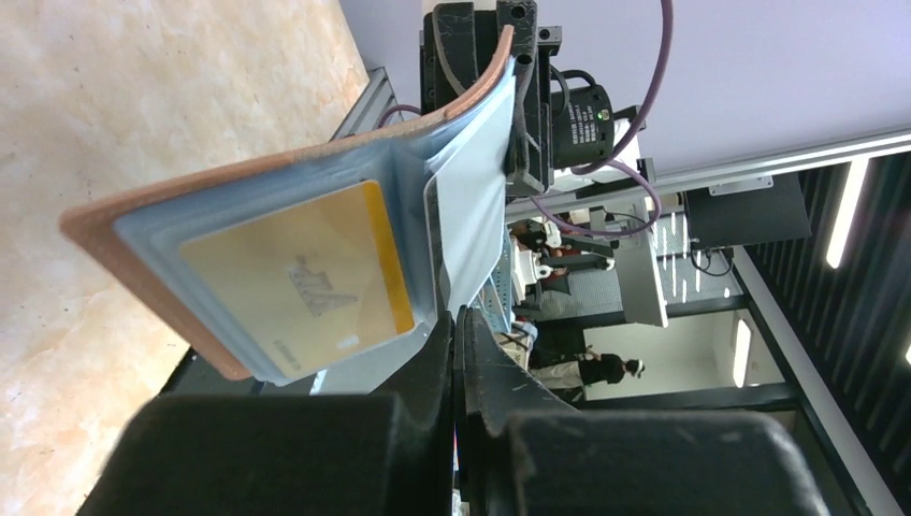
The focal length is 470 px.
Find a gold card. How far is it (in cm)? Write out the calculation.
Location: (299, 268)
Edge pixels: (231, 313), (397, 257)
Apparent size = sqrt((397 - 231)^2 + (313 - 257)^2) = 175 px
Real size ≈ 5.2 cm
Distance from the camera = focal length * real size / apparent size = 470 * 5.2 / 175 = 14.0 cm
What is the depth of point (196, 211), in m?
0.107
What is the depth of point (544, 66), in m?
0.267
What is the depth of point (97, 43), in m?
0.265
